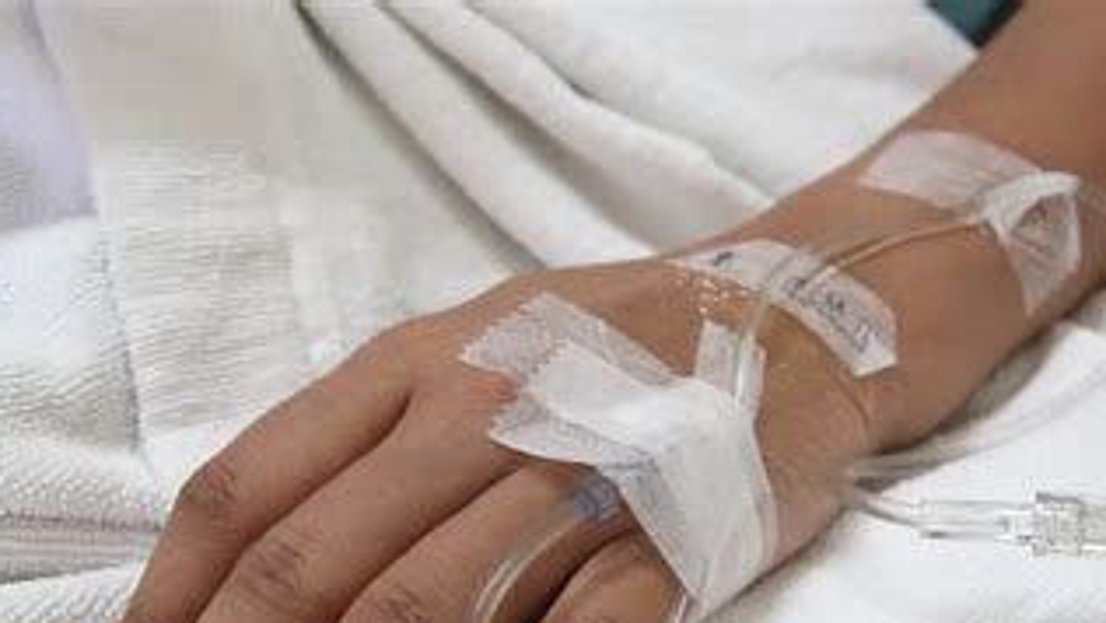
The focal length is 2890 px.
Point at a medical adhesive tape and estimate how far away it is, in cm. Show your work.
Location: (642, 435)
Endpoints: (509, 316), (771, 547)
Apparent size = √((771 − 509)² + (547 − 316)²) = 349 px
Physical size ≈ 7.0 cm
Depth = focal length × physical size / apparent size = 2890 × 7.0 / 349 = 58.0 cm
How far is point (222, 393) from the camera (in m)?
0.638
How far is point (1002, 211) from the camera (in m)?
0.676
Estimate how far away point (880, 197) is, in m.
0.673
